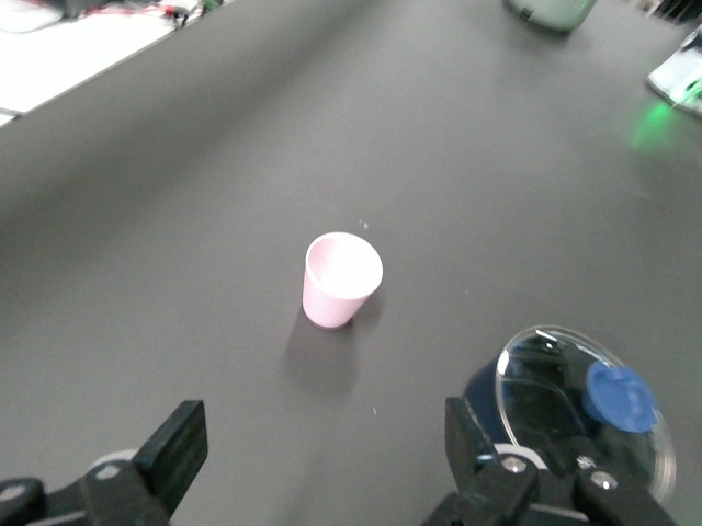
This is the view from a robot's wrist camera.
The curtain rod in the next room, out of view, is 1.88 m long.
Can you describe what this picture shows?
A small pink cup stands on a grey surface, with black gripper parts at the bottom edge and a clear round container with a blue part at the lower right.
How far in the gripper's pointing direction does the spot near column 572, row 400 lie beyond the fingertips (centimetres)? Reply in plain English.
The approach depth from the fingertips to the spot near column 572, row 400 is about 20.7 cm.
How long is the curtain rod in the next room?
1.88 m
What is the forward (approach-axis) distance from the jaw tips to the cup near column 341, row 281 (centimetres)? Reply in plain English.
Counting only the direction the gripper points, the cup near column 341, row 281 is ahead of the jaw tips by 28.2 cm.
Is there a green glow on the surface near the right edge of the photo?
Yes, a green light is shining on the surface there.
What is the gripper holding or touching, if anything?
A clear, round container with a blue part
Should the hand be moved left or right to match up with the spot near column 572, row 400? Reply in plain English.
The lateral correction needed for the spot near column 572, row 400 is to the right.
